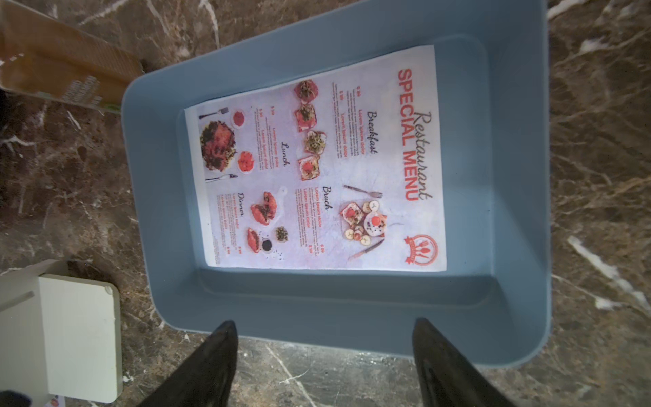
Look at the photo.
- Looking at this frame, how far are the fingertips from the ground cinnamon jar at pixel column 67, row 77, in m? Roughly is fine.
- Something like 0.24 m.
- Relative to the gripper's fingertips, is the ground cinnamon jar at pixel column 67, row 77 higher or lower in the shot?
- In the shot, the ground cinnamon jar at pixel column 67, row 77 appears higher than the gripper's fingertips.
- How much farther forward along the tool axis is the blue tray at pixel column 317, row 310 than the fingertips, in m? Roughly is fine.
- Roughly 0.06 m.
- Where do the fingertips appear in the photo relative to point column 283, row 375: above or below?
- In the photo, the fingertips are above point column 283, row 375.
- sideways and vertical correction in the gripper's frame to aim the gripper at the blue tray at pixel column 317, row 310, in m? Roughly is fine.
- Go 0.01 m to the left and 0.06 m down.
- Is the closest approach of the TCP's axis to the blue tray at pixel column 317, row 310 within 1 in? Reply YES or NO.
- NO
